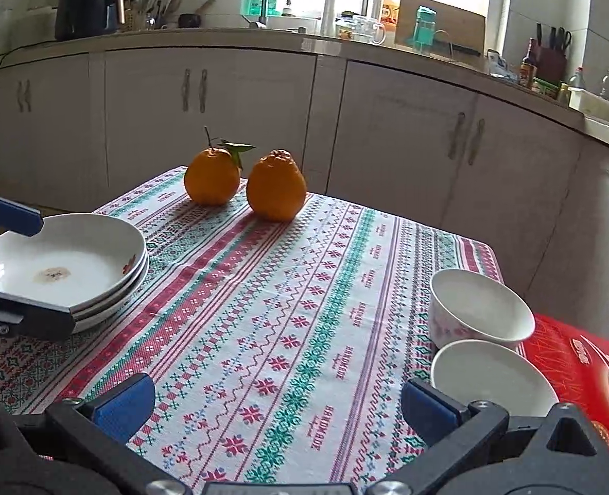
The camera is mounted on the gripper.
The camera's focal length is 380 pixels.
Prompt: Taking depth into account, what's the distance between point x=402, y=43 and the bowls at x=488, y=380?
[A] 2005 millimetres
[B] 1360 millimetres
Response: [B]

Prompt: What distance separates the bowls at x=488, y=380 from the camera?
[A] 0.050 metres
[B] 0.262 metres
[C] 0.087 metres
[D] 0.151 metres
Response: [B]

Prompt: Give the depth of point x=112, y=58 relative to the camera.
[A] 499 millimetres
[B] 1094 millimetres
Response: [B]

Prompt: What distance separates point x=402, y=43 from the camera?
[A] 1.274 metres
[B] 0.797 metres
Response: [A]

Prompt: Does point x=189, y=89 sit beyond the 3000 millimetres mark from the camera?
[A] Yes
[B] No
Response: [B]

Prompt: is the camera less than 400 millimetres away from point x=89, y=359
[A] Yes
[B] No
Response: [A]

